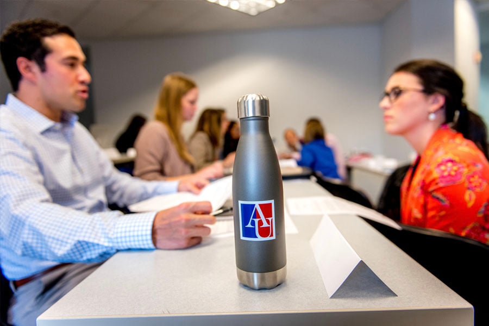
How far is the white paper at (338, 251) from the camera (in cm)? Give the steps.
Opposite edges: (325, 214), (329, 297)
Physical span ≈ 11.8 cm
Span in the image = sqrt((329 - 325)^2 + (297 - 214)^2) = 83 px
Focal length ≈ 300 px
Depth = focal length * physical span / span in the image = 300 * 11.8 / 83 = 42.7 cm
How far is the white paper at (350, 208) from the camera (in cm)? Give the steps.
Opposite edges: (286, 207), (396, 222)
Physical span ≈ 29.9 cm
Span in the image = sqrt((396 - 286)^2 + (222 - 207)^2) = 111 px
Depth = focal length * physical span / span in the image = 300 * 29.9 / 111 = 80.8 cm
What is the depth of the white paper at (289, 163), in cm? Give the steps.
Opposite edges: (279, 163), (296, 163)
Physical span ≈ 9.9 cm
Span in the image = 296 - 279 = 17 px
Depth = focal length * physical span / span in the image = 300 * 9.9 / 17 = 174.7 cm
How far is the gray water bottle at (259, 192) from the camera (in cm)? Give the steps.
Opposite edges: (252, 93), (262, 289)
Physical span ≈ 24.3 cm
Span in the image = sqrt((262 - 252)^2 + (289 - 93)^2) = 196 px
Depth = focal length * physical span / span in the image = 300 * 24.3 / 196 = 37.2 cm
